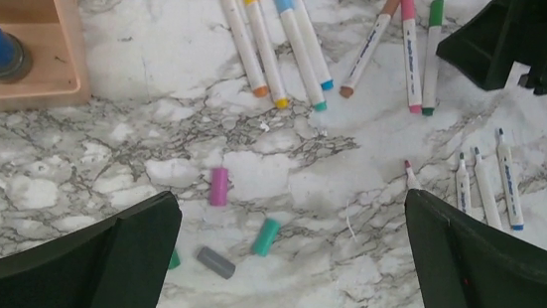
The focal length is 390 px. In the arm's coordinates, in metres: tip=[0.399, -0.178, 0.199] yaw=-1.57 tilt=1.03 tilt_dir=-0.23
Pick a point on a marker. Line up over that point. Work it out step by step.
Marker: pixel (364, 53)
Where the gripper would land: (222, 197)
Error right in the picture ~ 0.127 m
Error up in the picture ~ 0.133 m
Picture right, in the arm's axes = (cos(yaw), sin(yaw)) = (cos(-1.57), sin(-1.57)) = (0.001, -1.000)
Picture up, in the arm's axes = (-sin(yaw), cos(yaw)) = (1.000, 0.001)
Move = error right * picture right + error up * picture up = 0.127 * (0.001, -1.000) + 0.133 * (1.000, 0.001) = (0.133, -0.127) m
Target = tip + move = (0.399, -0.178) + (0.133, -0.127) = (0.532, -0.305) m
Distance to move = sqrt(0.133**2 + (-0.127)**2) = 0.184 m
Lined up already (within 0.02 m)? 0.184 >= 0.02, so no
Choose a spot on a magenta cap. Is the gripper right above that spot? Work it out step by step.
Magenta cap: pixel (219, 174)
Where the gripper would land: (222, 197)
Error right in the picture ~ -0.002 m
Error up in the picture ~ 0.018 m
Picture right, in the arm's axes = (cos(yaw), sin(yaw)) = (cos(-1.57), sin(-1.57)) = (0.001, -1.000)
Picture up, in the arm's axes = (-sin(yaw), cos(yaw)) = (1.000, 0.001)
Move = error right * picture right + error up * picture up = -0.002 * (0.001, -1.000) + 0.018 * (1.000, 0.001) = (0.018, 0.002) m
Target = tip + move = (0.399, -0.178) + (0.018, 0.002) = (0.417, -0.176) m
Distance to move = sqrt(0.018**2 + 0.002**2) = 0.018 m
Lined up (within 0.02 m)? 0.018 < 0.02, so yes
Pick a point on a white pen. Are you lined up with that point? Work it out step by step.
White pen: pixel (510, 185)
Where the gripper would land: (222, 197)
Error right in the picture ~ 0.306 m
Error up in the picture ~ 0.011 m
Picture right, in the arm's axes = (cos(yaw), sin(yaw)) = (cos(-1.57), sin(-1.57)) = (0.001, -1.000)
Picture up, in the arm's axes = (-sin(yaw), cos(yaw)) = (1.000, 0.001)
Move = error right * picture right + error up * picture up = 0.306 * (0.001, -1.000) + 0.011 * (1.000, 0.001) = (0.011, -0.306) m
Target = tip + move = (0.399, -0.178) + (0.011, -0.306) = (0.410, -0.484) m
Distance to move = sqrt(0.011**2 + (-0.306)**2) = 0.306 m
Lined up (within 0.02 m)? 0.306 >= 0.02, so no
